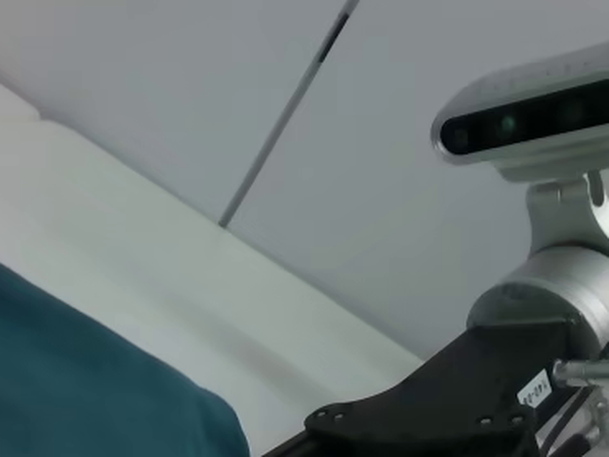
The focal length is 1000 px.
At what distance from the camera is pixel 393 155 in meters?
0.798

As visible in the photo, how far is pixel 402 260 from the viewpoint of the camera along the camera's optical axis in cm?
81.0

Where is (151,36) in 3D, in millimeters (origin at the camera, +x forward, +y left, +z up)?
(827, 127, 159)

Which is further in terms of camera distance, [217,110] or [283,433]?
[217,110]

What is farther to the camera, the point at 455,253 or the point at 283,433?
the point at 455,253

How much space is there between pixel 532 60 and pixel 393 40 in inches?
4.08

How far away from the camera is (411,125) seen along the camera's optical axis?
2.593 feet

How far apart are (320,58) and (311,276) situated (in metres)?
0.177

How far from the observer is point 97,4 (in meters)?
0.834

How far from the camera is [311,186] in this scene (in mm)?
817

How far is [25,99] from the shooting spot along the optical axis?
2.828ft

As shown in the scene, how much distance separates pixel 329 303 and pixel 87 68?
0.940ft

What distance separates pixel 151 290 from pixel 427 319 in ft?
0.897

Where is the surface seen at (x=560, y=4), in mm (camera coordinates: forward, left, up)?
(752, -184, 162)

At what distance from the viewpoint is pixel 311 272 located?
32.60 inches

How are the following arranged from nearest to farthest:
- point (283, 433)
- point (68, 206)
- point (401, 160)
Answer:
1. point (283, 433)
2. point (68, 206)
3. point (401, 160)

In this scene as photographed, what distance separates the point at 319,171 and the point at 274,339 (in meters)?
0.191

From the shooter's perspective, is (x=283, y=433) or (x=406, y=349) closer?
(x=283, y=433)

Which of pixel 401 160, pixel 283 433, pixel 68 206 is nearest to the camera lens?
pixel 283 433

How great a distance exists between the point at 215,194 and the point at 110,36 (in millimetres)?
160

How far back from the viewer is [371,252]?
81.5cm

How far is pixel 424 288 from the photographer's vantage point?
2.656ft

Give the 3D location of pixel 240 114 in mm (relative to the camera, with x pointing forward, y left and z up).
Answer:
(820, 52, 94)
